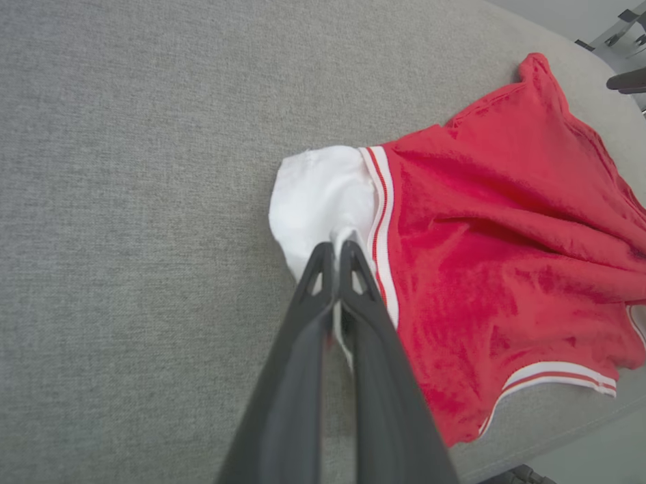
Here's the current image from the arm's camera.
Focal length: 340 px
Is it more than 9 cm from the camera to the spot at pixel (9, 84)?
yes
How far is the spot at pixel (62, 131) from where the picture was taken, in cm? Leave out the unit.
15.3
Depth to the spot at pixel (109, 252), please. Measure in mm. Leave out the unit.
149
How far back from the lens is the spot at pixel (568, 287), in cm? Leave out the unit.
23.7
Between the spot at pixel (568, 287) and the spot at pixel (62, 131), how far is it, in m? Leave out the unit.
0.323
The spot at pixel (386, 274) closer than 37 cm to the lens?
yes
